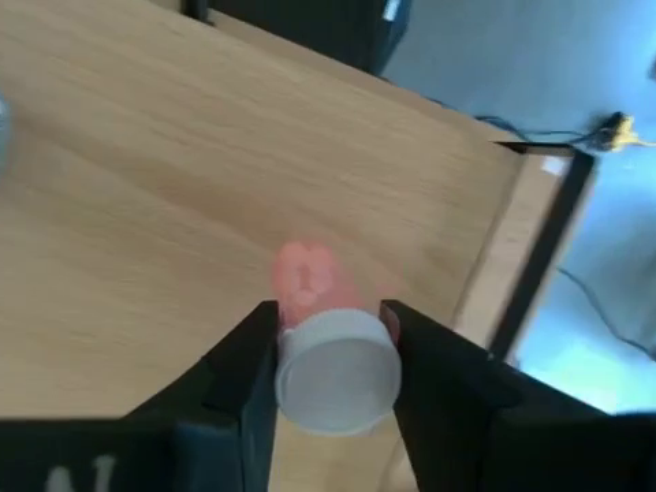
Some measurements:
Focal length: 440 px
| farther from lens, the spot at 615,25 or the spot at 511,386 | the spot at 615,25 |
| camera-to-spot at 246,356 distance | 7.3 cm |
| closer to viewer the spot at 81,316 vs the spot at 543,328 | the spot at 81,316 |
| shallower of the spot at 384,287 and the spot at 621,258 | the spot at 384,287 |
